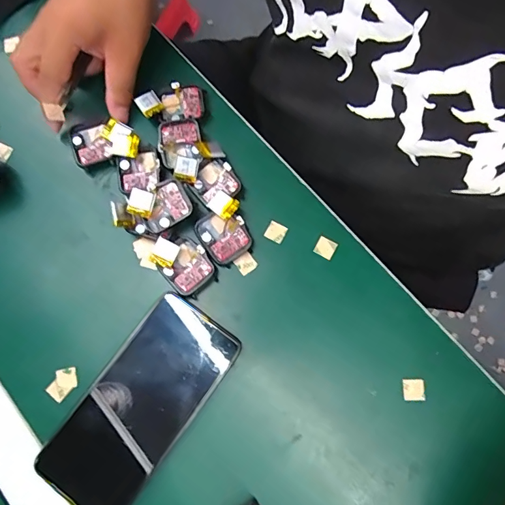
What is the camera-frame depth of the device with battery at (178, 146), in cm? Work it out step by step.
Edge pixels: (189, 119), (189, 182)
Actual size across the line of sight ≈ 5.5 cm
Size in pixels = 182 − 119 = 63 px
Focal length ≈ 420 px
Distance = focal length × actual size / size in pixels = 420 × 5.5 / 63 = 36.7 cm
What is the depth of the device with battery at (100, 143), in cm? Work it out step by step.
Edge pixels: (73, 150), (139, 137)
Actual size across the line of sight ≈ 6.0 cm
Size in pixels = √((139 − 73)² + (150 − 137)²) = 67 px
Distance = focal length × actual size / size in pixels = 420 × 6.0 / 67 = 37.6 cm
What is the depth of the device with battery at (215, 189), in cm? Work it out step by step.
Edge pixels: (198, 170), (237, 209)
Actual size across the line of sight ≈ 4.7 cm
Size in pixels = √((237 − 198)² + (209 − 170)²) = 55 px
Distance = focal length × actual size / size in pixels = 420 × 4.7 / 55 = 35.9 cm
